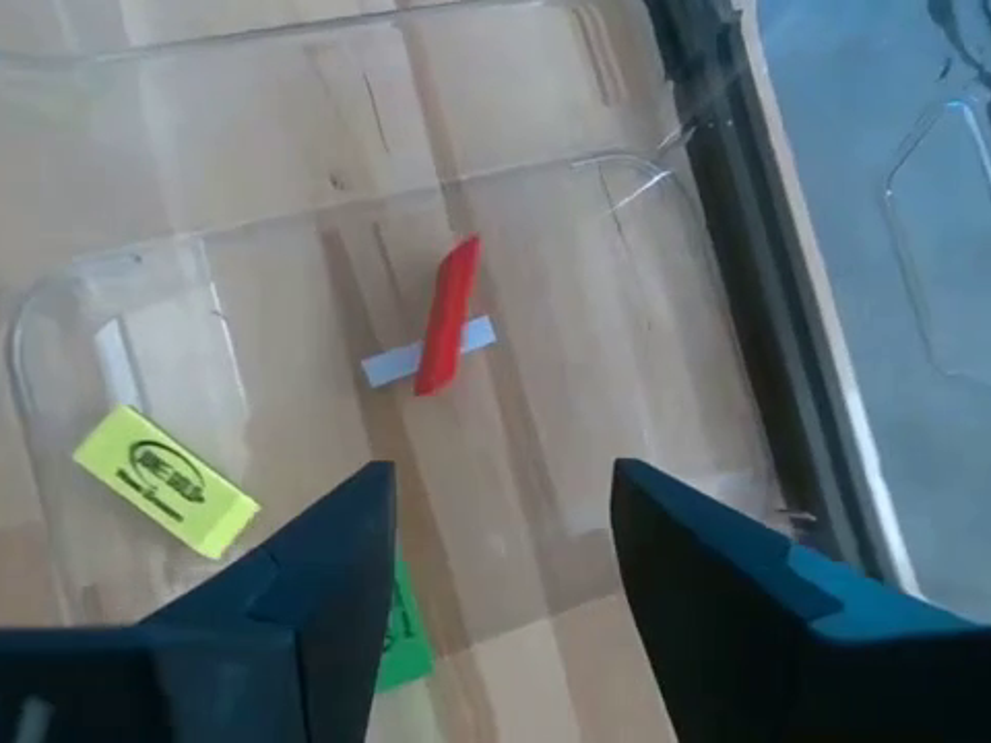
(1) What's your best estimate of how long the yellow eraser at <164, 481> is in m? Reply in plain English.
Solution: The maximum extent of the yellow eraser at <164, 481> is roughly 0.051m.
(2) More than 0.04m wide: is that true of the yellow eraser at <164, 481>?
Solution: no
(3) Estimate the distance from the camera to the yellow eraser at <164, 481>. [m] Reply in plain English.
Solution: The yellow eraser at <164, 481> is at a depth of 0.190m.
(4) Between the red eraser at <446, 312> and the yellow eraser at <164, 481>, how far is it in m? Reply in plain English.
Solution: Going straight from the yellow eraser at <164, 481> to the red eraser at <446, 312> covers 0.100m.
